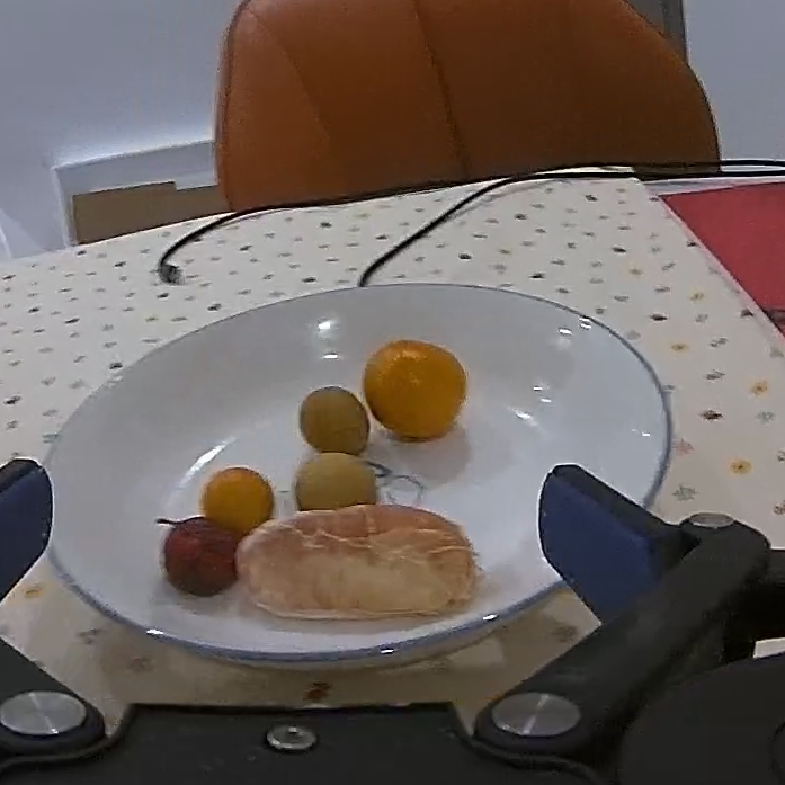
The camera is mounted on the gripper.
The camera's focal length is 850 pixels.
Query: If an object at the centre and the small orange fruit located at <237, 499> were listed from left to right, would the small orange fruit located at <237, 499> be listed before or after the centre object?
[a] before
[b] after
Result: a
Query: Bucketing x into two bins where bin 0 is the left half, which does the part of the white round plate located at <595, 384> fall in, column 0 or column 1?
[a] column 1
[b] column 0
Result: a
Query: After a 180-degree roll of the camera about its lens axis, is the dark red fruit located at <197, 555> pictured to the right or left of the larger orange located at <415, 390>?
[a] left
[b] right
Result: b
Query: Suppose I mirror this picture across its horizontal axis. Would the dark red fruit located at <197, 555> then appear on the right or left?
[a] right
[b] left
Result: b
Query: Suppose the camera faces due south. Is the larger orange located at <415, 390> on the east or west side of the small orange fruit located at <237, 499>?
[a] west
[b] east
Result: a
